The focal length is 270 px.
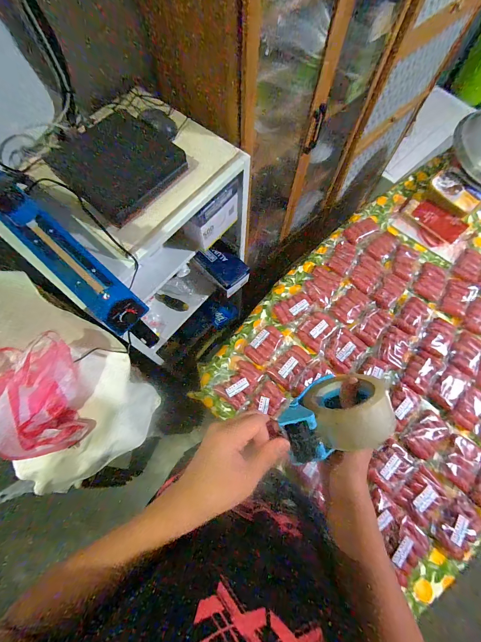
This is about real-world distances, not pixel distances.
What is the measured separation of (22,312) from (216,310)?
28.37 inches

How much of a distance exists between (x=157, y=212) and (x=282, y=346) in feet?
1.718

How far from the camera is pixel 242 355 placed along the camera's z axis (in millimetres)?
838

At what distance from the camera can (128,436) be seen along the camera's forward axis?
2.698 ft

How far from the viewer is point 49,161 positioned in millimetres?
558

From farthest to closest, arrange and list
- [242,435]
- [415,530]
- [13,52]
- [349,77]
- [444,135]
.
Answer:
[444,135], [349,77], [415,530], [13,52], [242,435]

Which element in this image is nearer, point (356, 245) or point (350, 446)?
point (350, 446)

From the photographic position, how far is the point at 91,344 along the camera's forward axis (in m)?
0.795

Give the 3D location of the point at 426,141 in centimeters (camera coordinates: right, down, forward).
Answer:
(115.2, -111.1, 165.8)

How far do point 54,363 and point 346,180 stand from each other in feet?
4.425

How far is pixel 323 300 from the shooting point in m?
0.892

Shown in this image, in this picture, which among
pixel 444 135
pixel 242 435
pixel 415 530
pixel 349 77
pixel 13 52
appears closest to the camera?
pixel 242 435

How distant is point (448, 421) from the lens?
786 millimetres

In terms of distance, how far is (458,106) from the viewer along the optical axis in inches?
60.09

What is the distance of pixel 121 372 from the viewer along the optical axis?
821 millimetres

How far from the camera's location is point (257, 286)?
4.252 feet

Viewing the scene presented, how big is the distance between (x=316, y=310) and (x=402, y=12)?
30.87 inches

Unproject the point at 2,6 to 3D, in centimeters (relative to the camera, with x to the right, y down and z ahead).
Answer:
(-38.3, -50.5, 43.0)

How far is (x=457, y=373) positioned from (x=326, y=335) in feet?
1.335

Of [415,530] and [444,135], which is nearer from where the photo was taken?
[415,530]

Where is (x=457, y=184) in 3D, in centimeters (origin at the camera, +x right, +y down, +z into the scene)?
(80.6, -50.7, 99.3)

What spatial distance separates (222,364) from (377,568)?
1.878ft
